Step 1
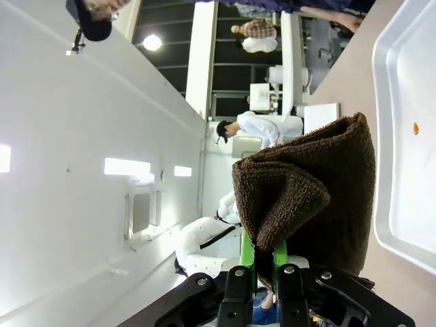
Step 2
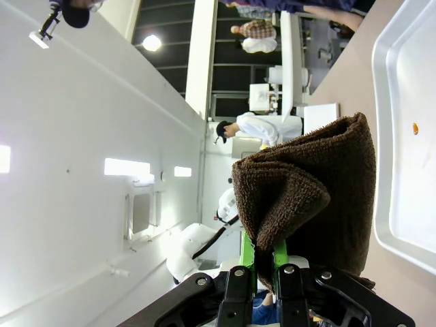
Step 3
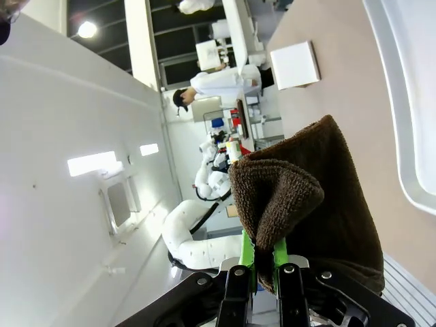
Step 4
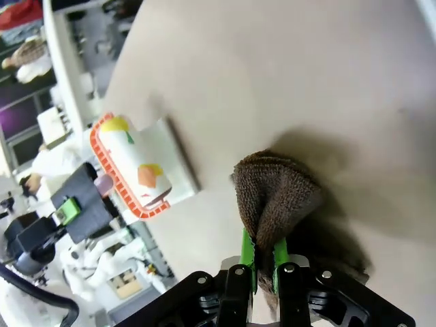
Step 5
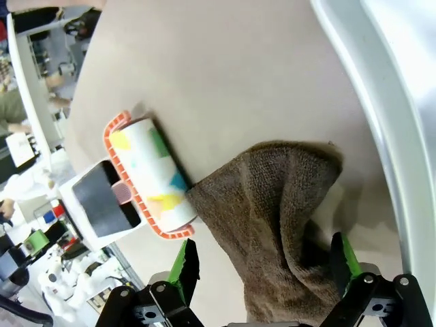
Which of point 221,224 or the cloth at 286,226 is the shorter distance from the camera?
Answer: the cloth at 286,226
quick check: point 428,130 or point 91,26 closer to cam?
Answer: point 428,130
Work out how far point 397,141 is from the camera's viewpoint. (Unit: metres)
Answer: 0.08 m
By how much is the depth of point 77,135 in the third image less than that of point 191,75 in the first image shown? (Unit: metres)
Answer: 3.25 m
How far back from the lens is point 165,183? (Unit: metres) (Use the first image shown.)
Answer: 4.04 m
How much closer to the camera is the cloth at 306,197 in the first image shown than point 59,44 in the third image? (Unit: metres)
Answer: 1.98 m
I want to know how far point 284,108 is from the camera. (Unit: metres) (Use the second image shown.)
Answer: 2.02 m
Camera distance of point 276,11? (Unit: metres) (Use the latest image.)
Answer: 0.11 m
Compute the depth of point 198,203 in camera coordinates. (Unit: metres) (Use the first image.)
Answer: 5.93 m
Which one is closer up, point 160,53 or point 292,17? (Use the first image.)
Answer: point 292,17
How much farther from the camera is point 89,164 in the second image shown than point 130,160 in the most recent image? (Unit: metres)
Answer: 1.98 m
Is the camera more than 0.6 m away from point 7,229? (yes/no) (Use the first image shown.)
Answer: yes
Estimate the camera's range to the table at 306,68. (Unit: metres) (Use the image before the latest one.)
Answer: 0.14 m
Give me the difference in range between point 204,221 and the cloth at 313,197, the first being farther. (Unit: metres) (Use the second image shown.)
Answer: 5.83 m
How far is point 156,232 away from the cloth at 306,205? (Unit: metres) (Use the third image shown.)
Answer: 4.26 m
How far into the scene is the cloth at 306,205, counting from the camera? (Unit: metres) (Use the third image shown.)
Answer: 0.11 m
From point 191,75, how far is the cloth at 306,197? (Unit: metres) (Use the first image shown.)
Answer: 6.00 m
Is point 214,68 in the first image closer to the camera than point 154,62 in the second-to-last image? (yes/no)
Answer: no
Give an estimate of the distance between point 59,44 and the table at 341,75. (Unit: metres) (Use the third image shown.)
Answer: 2.82 m
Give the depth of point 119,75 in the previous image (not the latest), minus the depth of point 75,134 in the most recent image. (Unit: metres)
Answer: -0.09 m
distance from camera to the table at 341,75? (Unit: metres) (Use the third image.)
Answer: 0.44 m
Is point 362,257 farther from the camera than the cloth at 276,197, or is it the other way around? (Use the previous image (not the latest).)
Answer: point 362,257
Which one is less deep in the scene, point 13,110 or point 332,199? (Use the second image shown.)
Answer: point 332,199
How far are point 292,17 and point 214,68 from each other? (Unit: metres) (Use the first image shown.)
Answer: 4.24 m
